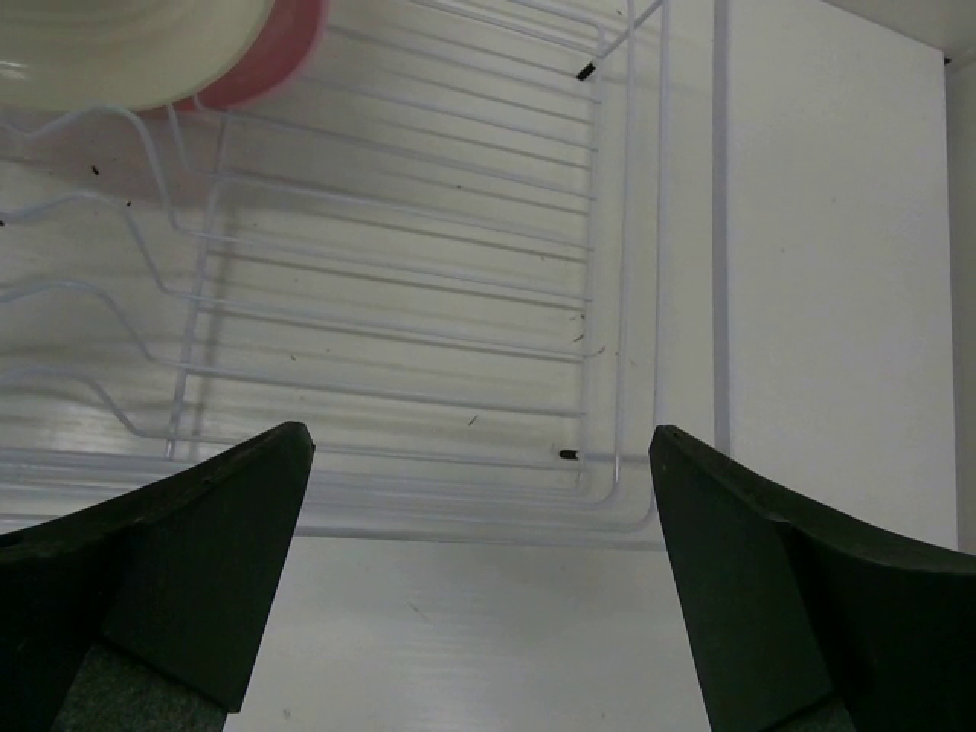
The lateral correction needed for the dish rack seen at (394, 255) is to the left.
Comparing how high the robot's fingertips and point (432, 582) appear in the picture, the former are higher.
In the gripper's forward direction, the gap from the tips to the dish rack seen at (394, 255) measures 6.6 inches.
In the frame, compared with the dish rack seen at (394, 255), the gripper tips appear lower.
